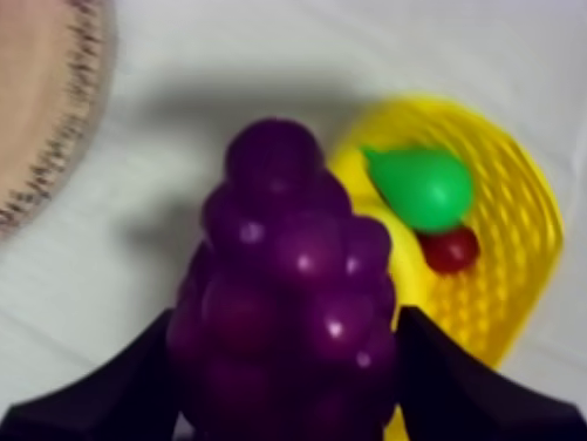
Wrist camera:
Prompt: Report the depth value at the spot at (411, 53). Use millimeters. Tell me briefly.
Response: Approximately 352 millimeters.

Prompt: I want to know how far the spot at (470, 183) is from the camera. Use millimeters. Tell me briefly.
Response: The spot at (470, 183) sits about 309 millimeters away.

Prompt: How far away does the spot at (410, 66) sit from the point where this was shot (millimeters)? Tell me briefly.
Response: I'd estimate 353 millimeters.

Prompt: Q: distance between the spot at (411, 53) and the spot at (437, 204) (millimeters)? Tell me briefly.
Response: Best guess: 136 millimeters.

Prompt: Can you tell if the spot at (77, 364) is more than 770 millimeters away from the camera? (yes/no)
Response: no

Prompt: How far into the scene is the spot at (311, 102), counting from the camera (millimeters)? Tell me briefly.
Response: Its depth is about 344 millimeters.

